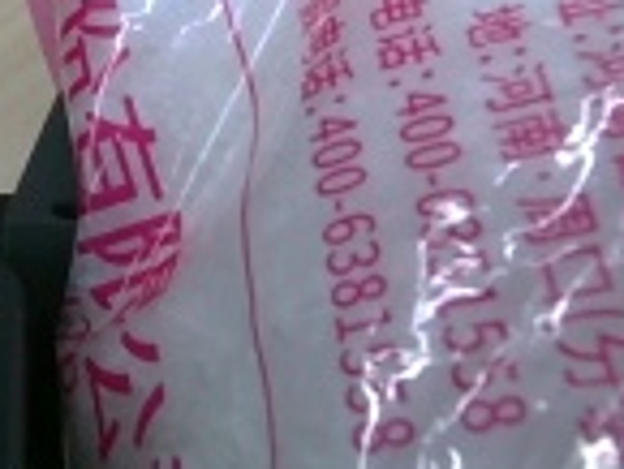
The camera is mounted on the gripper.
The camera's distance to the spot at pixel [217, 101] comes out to 3.3 in.
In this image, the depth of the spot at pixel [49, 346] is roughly 3.3 in.
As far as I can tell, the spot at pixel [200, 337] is 2.9 in from the camera.
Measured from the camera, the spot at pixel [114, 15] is 3.5 in away.
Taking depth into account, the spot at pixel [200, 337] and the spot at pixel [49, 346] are 0.7 in apart.
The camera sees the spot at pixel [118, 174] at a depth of 3.3 in.
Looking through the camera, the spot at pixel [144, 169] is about 3.3 in away.
